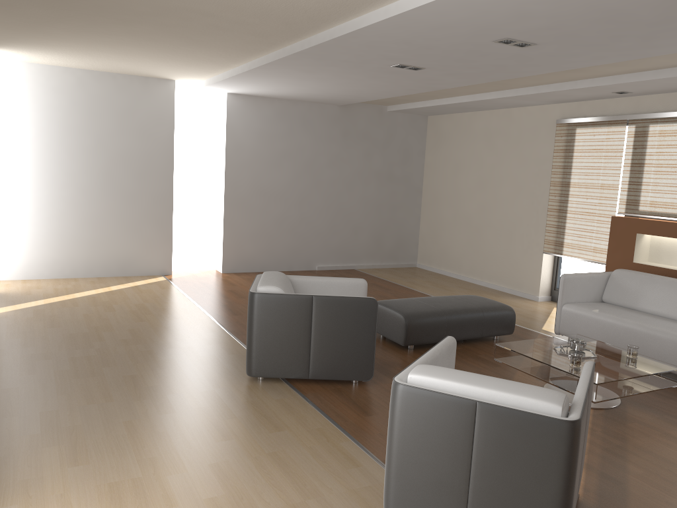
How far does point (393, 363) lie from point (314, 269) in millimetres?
4406

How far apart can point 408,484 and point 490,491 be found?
0.34m

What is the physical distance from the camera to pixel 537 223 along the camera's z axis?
7.62 m

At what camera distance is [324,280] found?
479cm

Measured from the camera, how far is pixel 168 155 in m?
7.79

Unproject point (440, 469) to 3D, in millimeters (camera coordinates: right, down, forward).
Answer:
(416, 877, 2390)

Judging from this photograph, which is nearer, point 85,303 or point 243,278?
point 85,303

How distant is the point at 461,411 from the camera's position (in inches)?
91.6

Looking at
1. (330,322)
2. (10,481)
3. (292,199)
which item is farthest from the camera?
(292,199)

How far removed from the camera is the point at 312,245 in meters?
8.98

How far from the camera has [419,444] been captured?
7.94ft

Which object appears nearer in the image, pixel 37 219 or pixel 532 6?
pixel 532 6

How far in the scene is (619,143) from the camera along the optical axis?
6530 millimetres

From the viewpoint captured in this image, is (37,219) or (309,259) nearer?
(37,219)

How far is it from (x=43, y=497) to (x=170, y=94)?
6.03m

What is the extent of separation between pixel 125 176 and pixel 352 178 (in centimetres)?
337

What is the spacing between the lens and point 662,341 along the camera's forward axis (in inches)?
189

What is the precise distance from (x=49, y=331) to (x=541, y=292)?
575 centimetres

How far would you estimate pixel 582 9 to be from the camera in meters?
3.35

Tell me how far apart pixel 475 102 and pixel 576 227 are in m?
2.04

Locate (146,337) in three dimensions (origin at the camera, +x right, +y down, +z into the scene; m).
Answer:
(-1.68, 0.73, 5.12)

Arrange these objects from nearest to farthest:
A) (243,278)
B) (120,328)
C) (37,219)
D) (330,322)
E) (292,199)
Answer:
(330,322) → (120,328) → (37,219) → (243,278) → (292,199)

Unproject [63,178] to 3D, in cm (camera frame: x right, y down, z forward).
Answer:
(-339, -93, 724)
